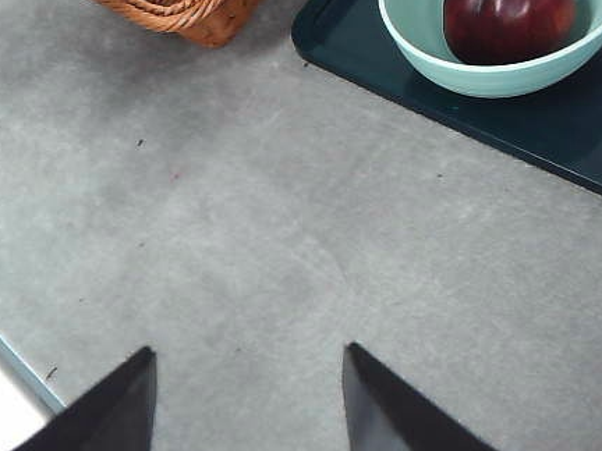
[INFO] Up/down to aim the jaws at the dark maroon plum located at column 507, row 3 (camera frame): Up.
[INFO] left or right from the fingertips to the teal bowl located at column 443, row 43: Right.
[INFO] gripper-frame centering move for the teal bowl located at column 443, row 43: Right: 4.4 inches / up: 1.3 inches.
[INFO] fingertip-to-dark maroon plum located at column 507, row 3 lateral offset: Right: 4.9 inches.
